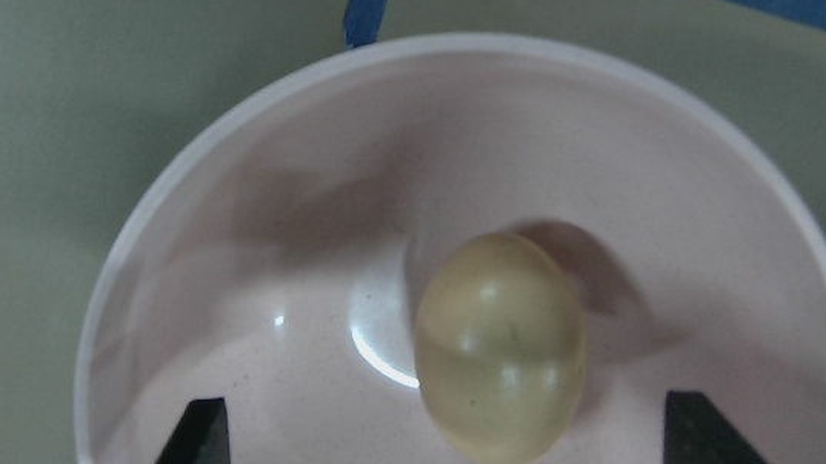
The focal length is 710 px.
Compute the up-down displacement of the pink bowl at <196, 249> from the gripper's pointing axis in the gripper's frame. Answer in m.
Answer: It's 0.037 m up.
Move the end effector until it points at the tan egg at <499, 343> — how far in each direction, sideways and vertical (m)?
Answer: 0.013 m right and 0.015 m up should do it.
Side of the pink bowl at <196, 249> with respect to the end effector: left or right?
Answer: The answer is left.
